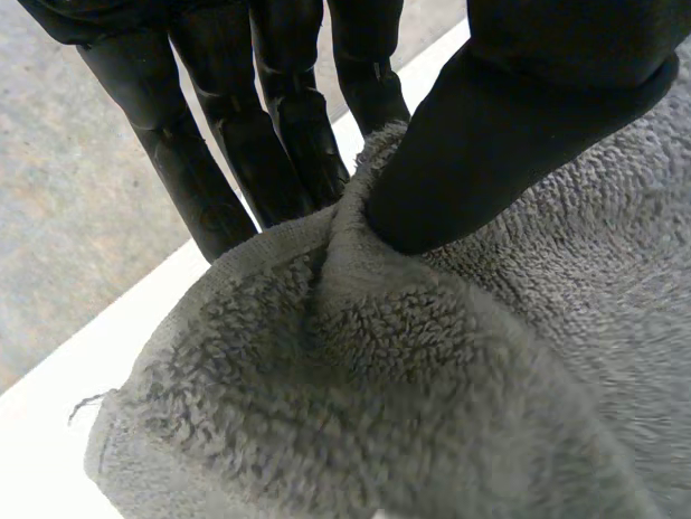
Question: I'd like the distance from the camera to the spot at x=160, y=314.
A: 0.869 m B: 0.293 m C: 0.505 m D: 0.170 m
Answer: C: 0.505 m

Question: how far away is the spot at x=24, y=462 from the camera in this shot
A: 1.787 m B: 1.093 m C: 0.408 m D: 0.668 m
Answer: C: 0.408 m

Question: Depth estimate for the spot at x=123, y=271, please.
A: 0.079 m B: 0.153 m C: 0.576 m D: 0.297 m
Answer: C: 0.576 m

